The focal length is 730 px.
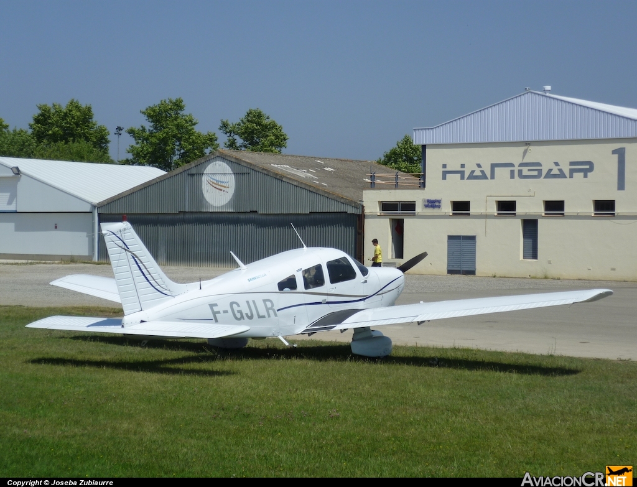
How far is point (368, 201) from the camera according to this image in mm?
37469

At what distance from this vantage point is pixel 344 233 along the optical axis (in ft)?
125

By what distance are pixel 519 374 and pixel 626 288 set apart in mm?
19588

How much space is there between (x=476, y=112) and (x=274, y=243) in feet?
42.3

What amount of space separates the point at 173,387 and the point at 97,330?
6.06ft

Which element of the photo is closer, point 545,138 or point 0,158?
point 545,138

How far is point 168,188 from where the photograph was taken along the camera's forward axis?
143 ft

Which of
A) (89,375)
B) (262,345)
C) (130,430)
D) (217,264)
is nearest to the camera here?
(130,430)

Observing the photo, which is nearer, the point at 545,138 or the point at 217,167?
the point at 545,138

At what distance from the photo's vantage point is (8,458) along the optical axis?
655 centimetres

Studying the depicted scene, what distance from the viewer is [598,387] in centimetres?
1012

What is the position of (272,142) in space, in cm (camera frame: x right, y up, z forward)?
(-497, 1080, 7838)

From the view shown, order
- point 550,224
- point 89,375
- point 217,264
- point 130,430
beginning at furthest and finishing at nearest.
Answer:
point 217,264 → point 550,224 → point 89,375 → point 130,430

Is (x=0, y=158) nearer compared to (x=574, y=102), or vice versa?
(x=574, y=102)

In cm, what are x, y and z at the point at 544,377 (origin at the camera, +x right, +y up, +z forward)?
(335, -200, 1087)

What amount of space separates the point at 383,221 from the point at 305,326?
2480 cm

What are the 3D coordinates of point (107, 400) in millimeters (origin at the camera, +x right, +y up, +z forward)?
(-2578, -1927, 8953)

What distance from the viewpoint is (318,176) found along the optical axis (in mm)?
44281

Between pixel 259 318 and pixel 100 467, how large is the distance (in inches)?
228

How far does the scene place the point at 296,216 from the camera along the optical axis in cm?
3966

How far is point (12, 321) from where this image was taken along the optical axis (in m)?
16.2

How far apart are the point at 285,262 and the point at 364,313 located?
1.63 m

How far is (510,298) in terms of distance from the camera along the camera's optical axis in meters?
12.5
